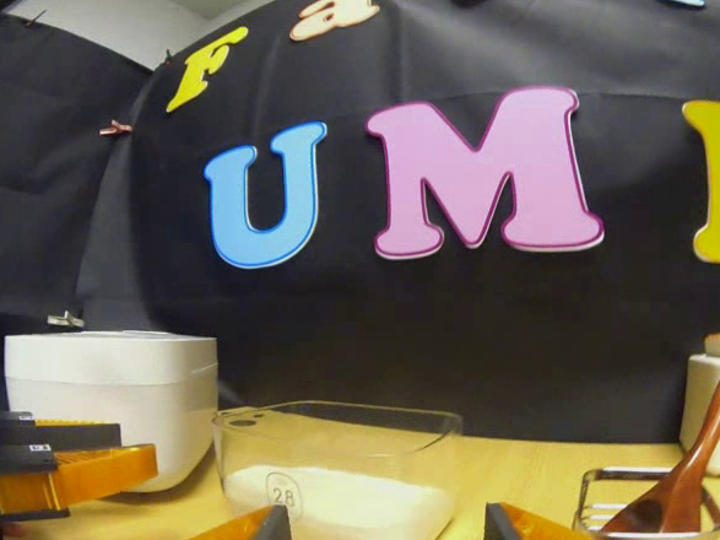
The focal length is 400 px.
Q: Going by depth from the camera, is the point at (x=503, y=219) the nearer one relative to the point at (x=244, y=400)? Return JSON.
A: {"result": true}
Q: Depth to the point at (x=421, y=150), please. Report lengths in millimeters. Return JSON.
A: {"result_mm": 636}
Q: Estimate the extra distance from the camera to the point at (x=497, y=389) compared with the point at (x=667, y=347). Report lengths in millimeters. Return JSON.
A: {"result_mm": 132}
